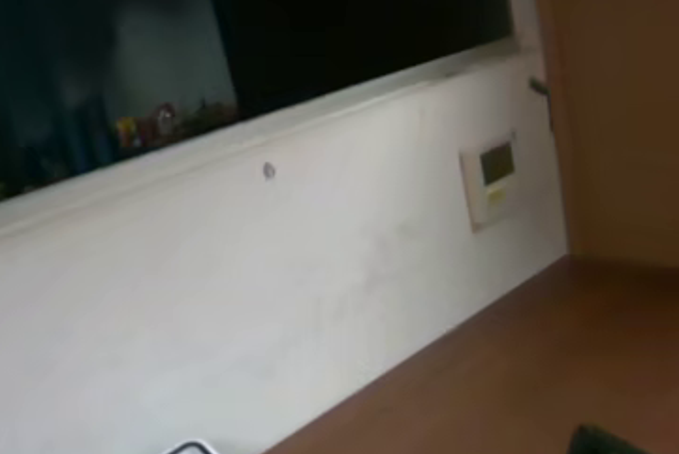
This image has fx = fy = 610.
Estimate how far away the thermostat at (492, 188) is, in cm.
96.0
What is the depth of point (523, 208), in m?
0.999
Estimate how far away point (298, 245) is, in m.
0.763
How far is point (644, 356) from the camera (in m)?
0.733
